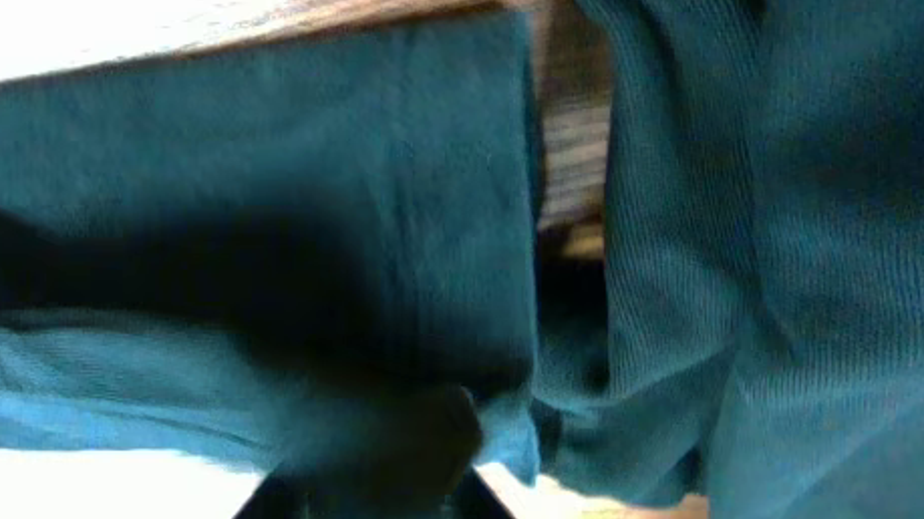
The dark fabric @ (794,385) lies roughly eight centimetres from the fingertips.
